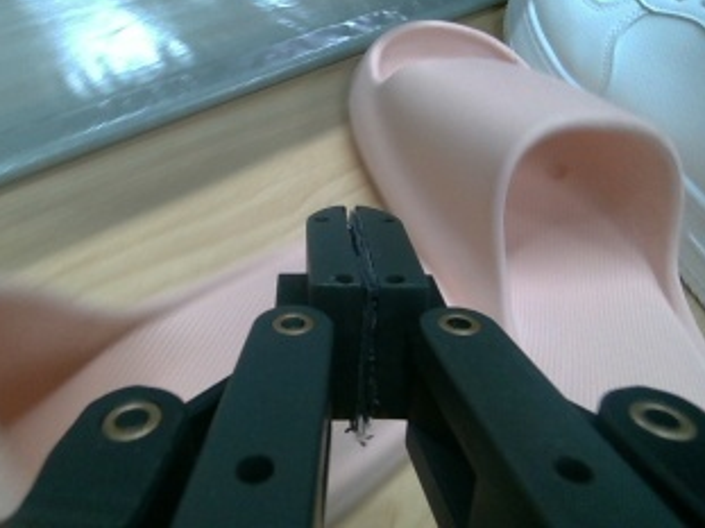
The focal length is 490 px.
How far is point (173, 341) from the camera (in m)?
0.187
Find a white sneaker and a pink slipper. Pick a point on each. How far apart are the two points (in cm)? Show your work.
White sneaker: at (683, 48), depth: about 21.8 cm
Pink slipper: at (529, 180), depth: about 23.2 cm
Difference across the image: about 8.6 cm
Depth difference = 23.2 - 21.8 = 1.4 cm
Straight-line distance = sqrt(difference across the image^2 + depth difference^2) = sqrt(8.6^2 + 1.4^2) = 8.7 cm
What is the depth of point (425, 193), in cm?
20.1
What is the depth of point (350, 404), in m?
0.086
